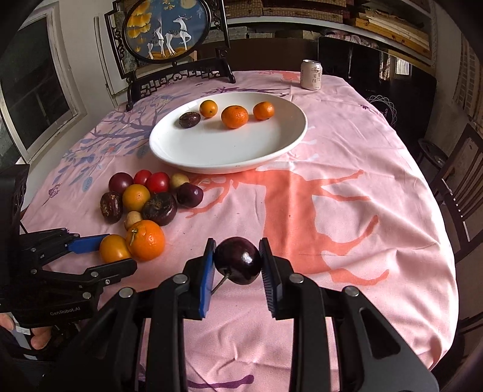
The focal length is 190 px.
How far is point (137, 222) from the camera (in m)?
0.16
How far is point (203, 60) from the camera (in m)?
0.51
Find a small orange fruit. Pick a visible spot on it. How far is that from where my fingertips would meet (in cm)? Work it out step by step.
Where the fingertips would meet: at (240, 248), depth ≈ 12.9 cm
Small orange fruit: at (234, 116), depth ≈ 28.0 cm
Ahead = object depth - fingertip depth = 28.0 - 12.9 = 15.1 cm
Right of the fingertips ≈ -0.9 cm
Down from the fingertips ≈ -16.7 cm
Straight-line distance = √(ahead² + right² + down²) = √(15.1² + (-0.9)² + (-16.7)²) = 22.5 cm
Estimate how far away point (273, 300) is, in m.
0.07
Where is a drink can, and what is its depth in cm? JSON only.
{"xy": [311, 70], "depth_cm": 40.3}
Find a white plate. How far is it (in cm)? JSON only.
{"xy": [208, 147], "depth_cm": 27.3}
